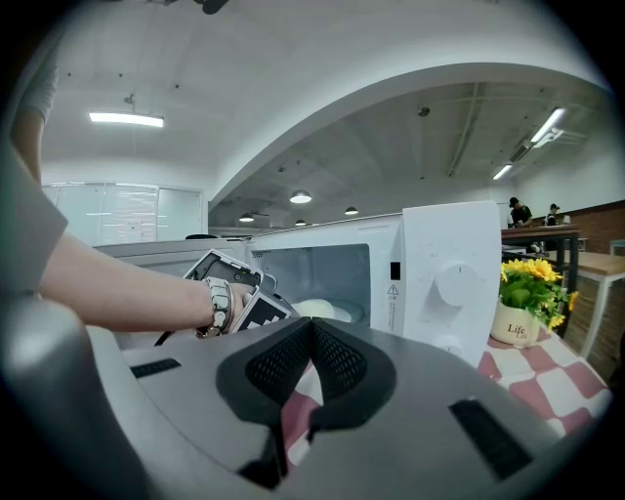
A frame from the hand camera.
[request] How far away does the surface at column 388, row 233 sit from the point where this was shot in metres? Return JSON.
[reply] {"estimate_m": 0.17}
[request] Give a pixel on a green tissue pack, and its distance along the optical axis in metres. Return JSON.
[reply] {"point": null, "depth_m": null}
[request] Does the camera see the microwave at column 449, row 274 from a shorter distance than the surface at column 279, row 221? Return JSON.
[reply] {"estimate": true}
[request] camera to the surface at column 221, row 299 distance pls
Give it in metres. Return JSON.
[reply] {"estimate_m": 0.13}
